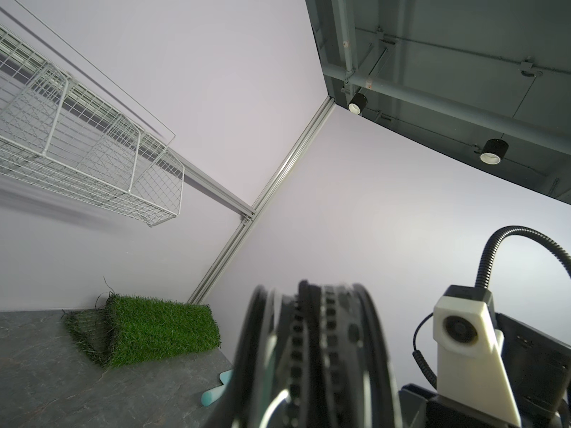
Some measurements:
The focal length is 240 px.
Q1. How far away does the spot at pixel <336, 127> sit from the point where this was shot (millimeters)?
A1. 956

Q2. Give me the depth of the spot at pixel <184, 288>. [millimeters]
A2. 842

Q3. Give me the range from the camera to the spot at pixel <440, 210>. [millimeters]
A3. 723

